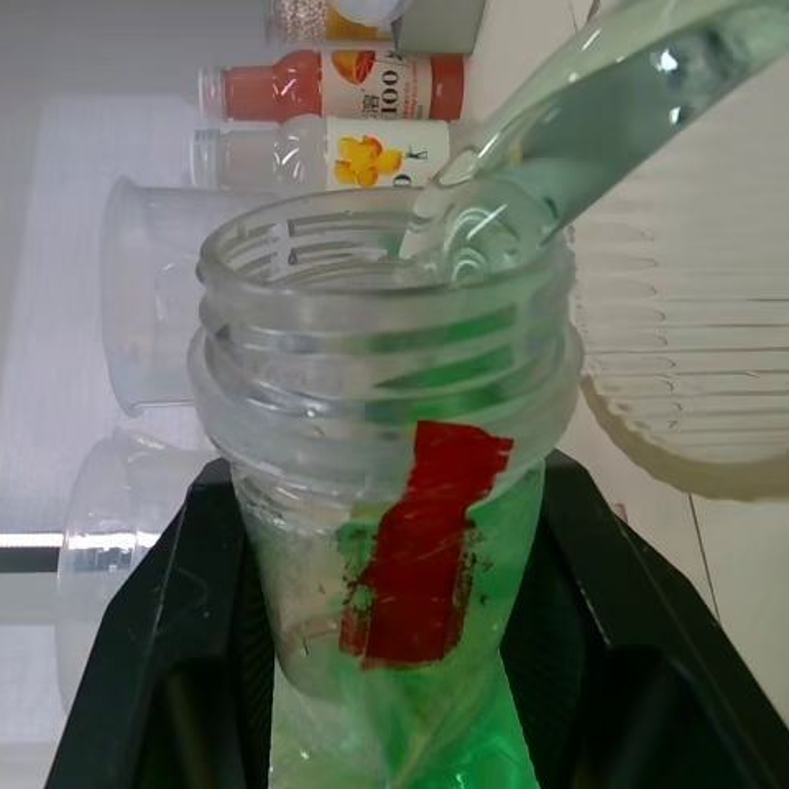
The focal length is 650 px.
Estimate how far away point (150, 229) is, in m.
0.448
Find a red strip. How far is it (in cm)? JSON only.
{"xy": [416, 579], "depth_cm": 5.8}
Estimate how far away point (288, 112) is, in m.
0.464
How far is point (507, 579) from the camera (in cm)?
6.3
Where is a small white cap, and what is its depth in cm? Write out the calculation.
Position in the image: (207, 138)
Endpoints: (206, 130), (206, 188)
Size in pixels = 188 − 130 = 58 px
True size ≈ 3.7 cm
Depth = focal length × true size / size in pixels = 650 × 3.7 / 58 = 41.5 cm
